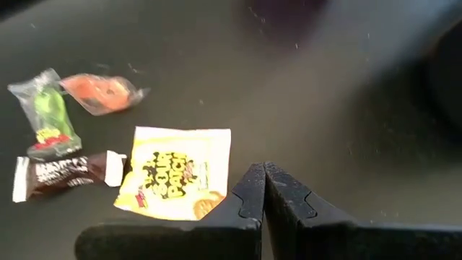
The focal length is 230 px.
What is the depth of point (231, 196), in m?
0.071
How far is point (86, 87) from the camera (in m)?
0.186
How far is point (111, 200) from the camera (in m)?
0.186
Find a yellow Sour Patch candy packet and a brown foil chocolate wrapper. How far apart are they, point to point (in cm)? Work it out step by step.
Yellow Sour Patch candy packet: pixel (174, 187), depth ≈ 17.5 cm
Brown foil chocolate wrapper: pixel (44, 178), depth ≈ 16.8 cm
Offset across the image ≈ 9.3 cm
Depth offset = 17.5 − 16.8 = 0.7 cm
Total distance = √(offset across the image² + depth offset²) = √(9.3² + 0.7²) = 9.3 cm
